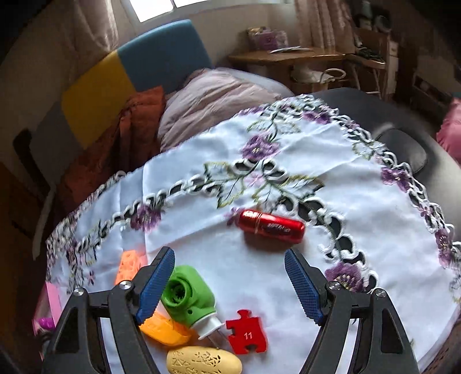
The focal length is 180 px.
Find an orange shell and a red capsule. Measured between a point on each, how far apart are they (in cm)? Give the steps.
Orange shell: pixel (164, 330), depth ≈ 12.9 cm
Red capsule: pixel (270, 226), depth ≈ 17.3 cm
Offset in the image plane ≈ 14.4 cm
Depth offset = 17.3 − 12.9 = 4.4 cm
Total distance = √(offset in the image plane² + depth offset²) = √(14.4² + 4.4²) = 15.1 cm
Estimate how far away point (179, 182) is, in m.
0.27
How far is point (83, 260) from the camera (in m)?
0.23
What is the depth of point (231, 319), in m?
0.15
